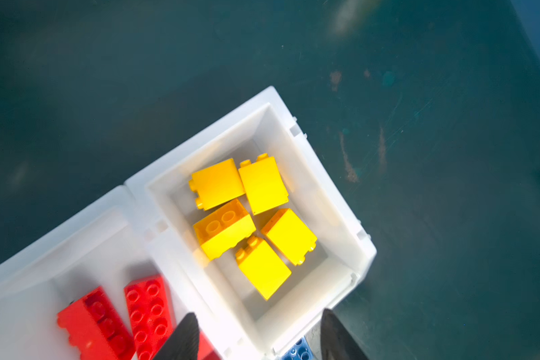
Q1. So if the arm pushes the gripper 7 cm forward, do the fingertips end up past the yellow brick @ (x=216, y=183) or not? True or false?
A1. False

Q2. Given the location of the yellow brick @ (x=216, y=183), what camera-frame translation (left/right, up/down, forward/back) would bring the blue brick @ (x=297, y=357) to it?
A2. 7.3 cm to the left, then 15.4 cm up, then 2.1 cm back

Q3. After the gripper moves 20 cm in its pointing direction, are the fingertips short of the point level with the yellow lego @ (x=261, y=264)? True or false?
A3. False

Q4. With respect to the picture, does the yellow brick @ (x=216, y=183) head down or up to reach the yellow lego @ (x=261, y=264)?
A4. Down

